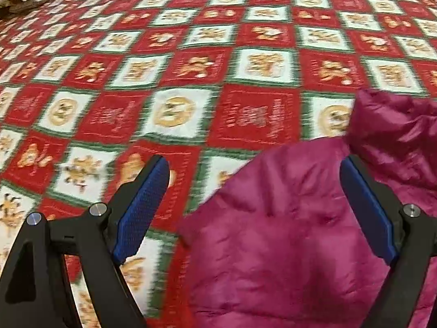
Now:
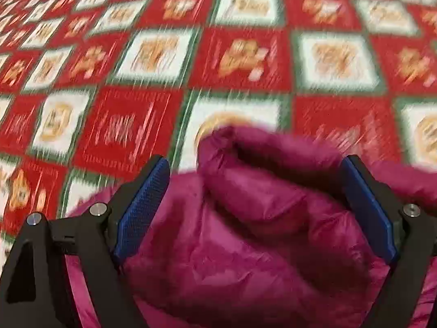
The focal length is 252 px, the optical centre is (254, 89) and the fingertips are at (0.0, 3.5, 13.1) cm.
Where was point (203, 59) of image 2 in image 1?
[306, 70]
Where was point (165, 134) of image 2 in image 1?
[295, 118]
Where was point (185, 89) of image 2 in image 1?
[300, 89]
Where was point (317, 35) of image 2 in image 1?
[377, 59]
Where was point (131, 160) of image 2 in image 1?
[271, 137]
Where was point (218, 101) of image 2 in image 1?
[329, 97]
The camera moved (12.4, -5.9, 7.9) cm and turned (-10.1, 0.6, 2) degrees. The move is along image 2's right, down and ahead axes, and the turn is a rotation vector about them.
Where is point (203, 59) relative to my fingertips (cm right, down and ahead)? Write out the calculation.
Match in image 1: (306, 70)
Lens distortion: small
With the camera's turn undone = (306, 70) rotated by (10.1, -0.6, -2) degrees = (303, 23)
Shift in x = 303 - 203 = 100 px
Pixels from centre = 303 - 254 = 49 px
Depth = (focal length · move right - pixels from centre · move ahead) / shift = (252 · 12.4 - 49 · 7.9) / 100 = (3124.8 - 387.1) / 100 = 2737.7 / 100 = 27.4 cm
Right of the camera = (x - centre x) · depth / focal length = (203 - 254) · 27.4 / 252 = -5.5 cm
Down from the camera = (y - centre y) · depth / focal length = (59 - 89) · 27.4 / 252 = -3.3 cm
Offset = (right, down, depth) - fingertips = (-5.5, -3.3, 27.4) - (0.0, 3.5, 13.1) = (-5.5, -6.8, 14.3) cm
Between the fingers? no
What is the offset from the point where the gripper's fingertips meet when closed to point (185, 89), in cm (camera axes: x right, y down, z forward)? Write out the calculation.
Match in image 1: (300, 89)
Lens distortion: small
With the camera's turn undone = (300, 89) rotated by (10.1, -0.6, -2) degrees = (297, 43)
Shift in x = 297 - 185 = 112 px
Pixels from centre = 297 - 254 = 43 px
Depth = (focal length · move right - pixels from centre · move ahead) / shift = (252 · 12.4 - 43 · 7.9) / 112 = (3124.8 - 339.7) / 112 = 2785.1 / 112 = 24.9 cm
Right of the camera = (x - centre x) · depth / focal length = (185 - 254) · 24.9 / 252 = -6.8 cm
Down from the camera = (y - centre y) · depth / focal length = (89 - 89) · 24.9 / 252 = 0.0 cm
Offset = (right, down, depth) - fingertips = (-6.8, 0.0, 24.9) - (0.0, 3.5, 13.1) = (-6.8, -3.5, 11.8) cm
Between the fingers? no
